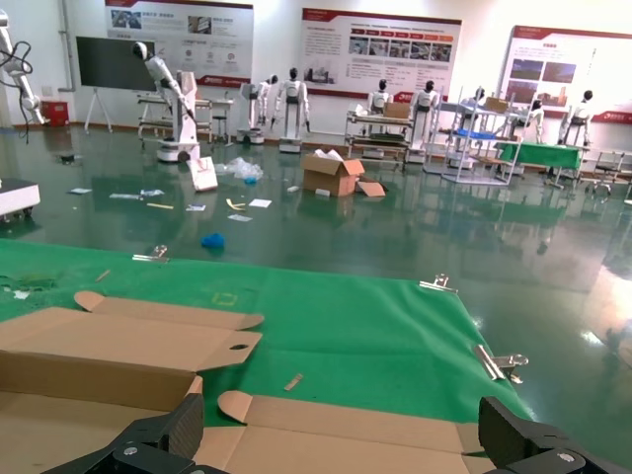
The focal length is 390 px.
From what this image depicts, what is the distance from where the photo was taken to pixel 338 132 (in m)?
6.638

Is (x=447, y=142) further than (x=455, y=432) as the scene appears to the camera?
Yes

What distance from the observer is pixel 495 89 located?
20.194ft

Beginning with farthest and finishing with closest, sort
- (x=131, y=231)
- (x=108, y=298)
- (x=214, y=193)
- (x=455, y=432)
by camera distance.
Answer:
1. (x=214, y=193)
2. (x=131, y=231)
3. (x=108, y=298)
4. (x=455, y=432)

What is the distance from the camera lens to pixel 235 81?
6490mm

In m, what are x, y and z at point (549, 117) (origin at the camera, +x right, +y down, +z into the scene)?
(3.705, -1.965, 6.134)

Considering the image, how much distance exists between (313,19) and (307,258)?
493.0cm

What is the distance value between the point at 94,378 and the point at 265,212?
324.1 cm

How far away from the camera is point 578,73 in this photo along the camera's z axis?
5.912 meters

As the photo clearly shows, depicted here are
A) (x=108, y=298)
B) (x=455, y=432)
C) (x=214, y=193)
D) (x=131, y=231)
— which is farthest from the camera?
(x=214, y=193)

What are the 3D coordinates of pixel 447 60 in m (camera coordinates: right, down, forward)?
(2.066, -2.852, 6.122)

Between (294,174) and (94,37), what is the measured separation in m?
4.134

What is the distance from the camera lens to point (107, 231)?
288.3cm

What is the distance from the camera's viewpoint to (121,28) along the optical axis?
20.207ft

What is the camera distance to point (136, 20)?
6.133 metres

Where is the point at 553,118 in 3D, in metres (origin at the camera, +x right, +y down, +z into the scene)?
(3.763, -1.946, 6.124)

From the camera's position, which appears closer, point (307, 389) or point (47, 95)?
point (307, 389)

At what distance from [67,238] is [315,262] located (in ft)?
5.737

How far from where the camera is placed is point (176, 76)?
5.144m

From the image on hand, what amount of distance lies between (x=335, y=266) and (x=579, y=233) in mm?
2874

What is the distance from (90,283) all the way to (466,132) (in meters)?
5.931

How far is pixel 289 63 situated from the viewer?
20.785 feet
